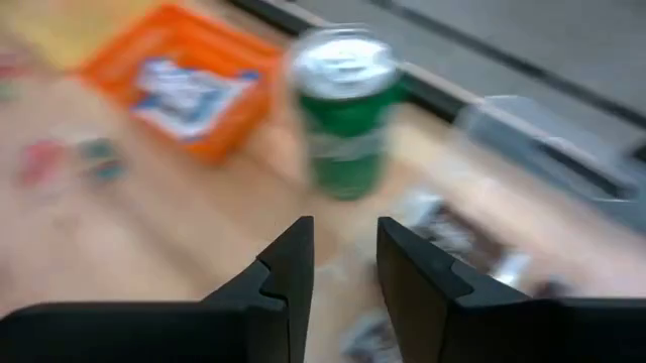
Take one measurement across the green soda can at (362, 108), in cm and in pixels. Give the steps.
True span ≈ 5.0 cm
Edge pixels: (304, 121), (397, 101)
Apparent span = sqrt((397 - 304)^2 + (121 - 101)^2) = 95 px
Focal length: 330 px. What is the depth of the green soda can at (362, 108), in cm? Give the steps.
Depth = focal length * true span / apparent span = 330 * 5.0 / 95 = 17.4 cm
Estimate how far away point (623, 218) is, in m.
0.224
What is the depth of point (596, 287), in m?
0.223
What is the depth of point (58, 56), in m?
0.374
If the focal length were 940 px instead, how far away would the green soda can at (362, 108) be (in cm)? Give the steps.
Depth = focal length * true span / apparent span = 940 * 5.0 / 95 = 49.5 cm
